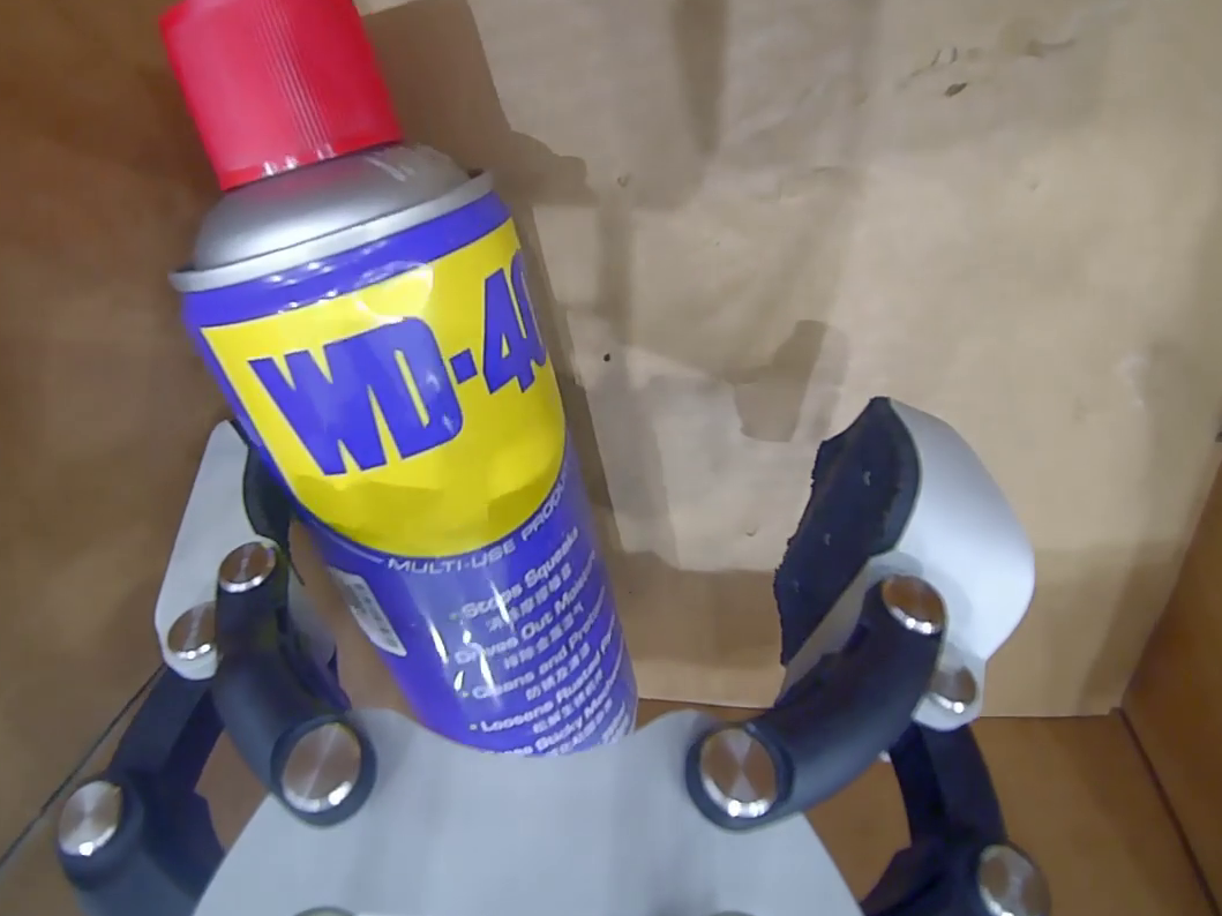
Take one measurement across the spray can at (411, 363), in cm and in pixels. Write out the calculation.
True size: about 5.7 cm
Endpoints: (239, 419), (537, 323)
Apparent size = sqrt((537 - 239)^2 + (419 - 323)^2) = 313 px
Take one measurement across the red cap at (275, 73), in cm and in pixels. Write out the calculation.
True size: about 3.3 cm
Endpoints: (187, 104), (368, 41)
Apparent size = sqrt((368 - 187)^2 + (104 - 41)^2) = 192 px
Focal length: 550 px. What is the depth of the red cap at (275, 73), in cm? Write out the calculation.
Distance from the camera = focal length * true size / apparent size = 550 * 3.3 / 192 = 9.5 cm
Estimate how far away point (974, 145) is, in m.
0.101
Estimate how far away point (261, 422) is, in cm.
9.7
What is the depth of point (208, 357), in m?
0.095
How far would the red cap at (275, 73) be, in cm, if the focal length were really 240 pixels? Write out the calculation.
Distance from the camera = focal length * true size / apparent size = 240 * 3.3 / 192 = 4.1 cm
